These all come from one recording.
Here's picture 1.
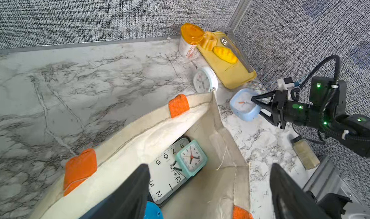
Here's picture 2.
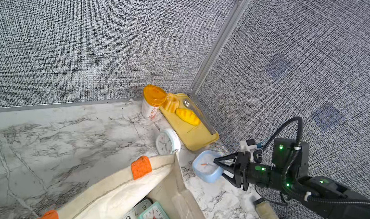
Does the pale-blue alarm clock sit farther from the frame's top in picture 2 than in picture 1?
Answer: Yes.
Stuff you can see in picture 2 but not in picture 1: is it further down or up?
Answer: Up.
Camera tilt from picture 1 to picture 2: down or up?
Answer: Up.
